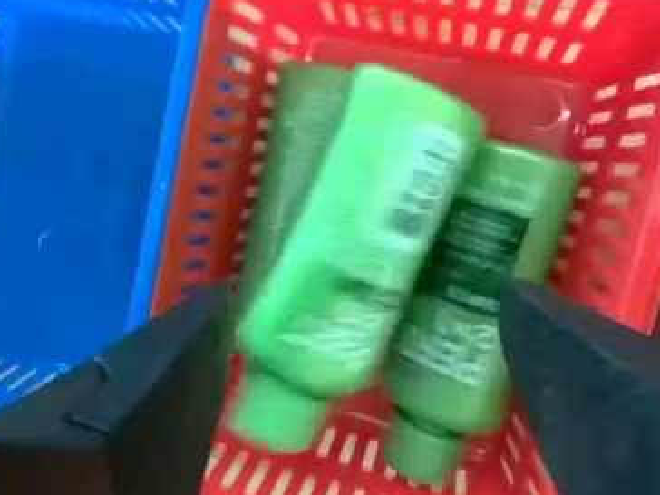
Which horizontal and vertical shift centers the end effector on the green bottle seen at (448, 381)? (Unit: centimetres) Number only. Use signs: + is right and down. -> [+2.4, +4.4]
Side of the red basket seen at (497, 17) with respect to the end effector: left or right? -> right
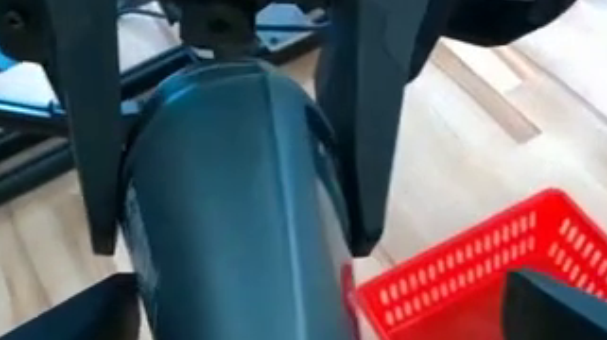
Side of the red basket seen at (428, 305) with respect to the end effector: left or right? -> right
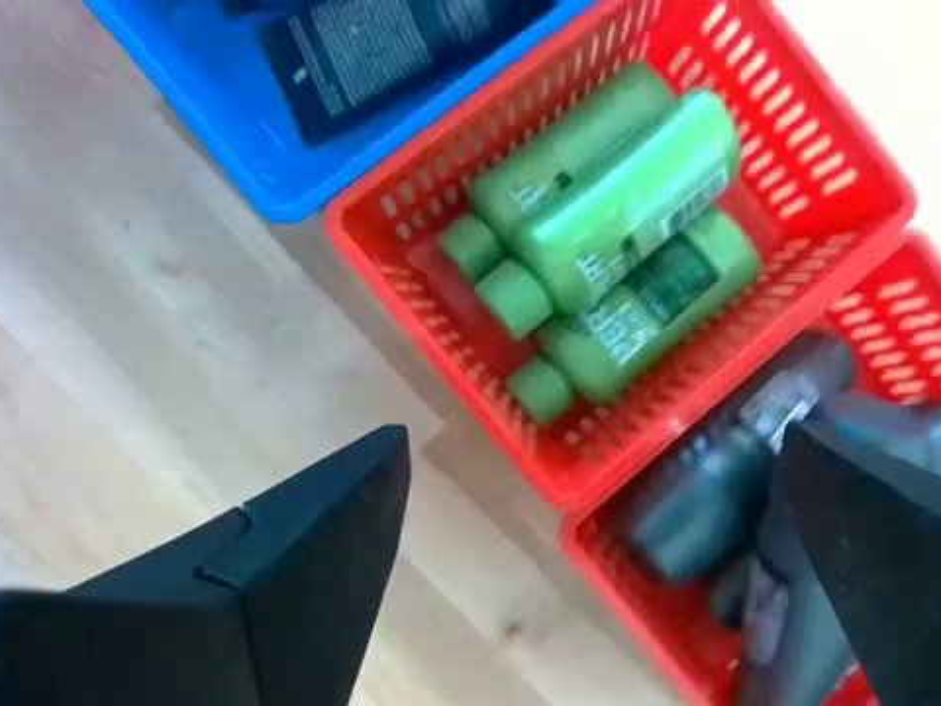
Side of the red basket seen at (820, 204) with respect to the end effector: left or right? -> right
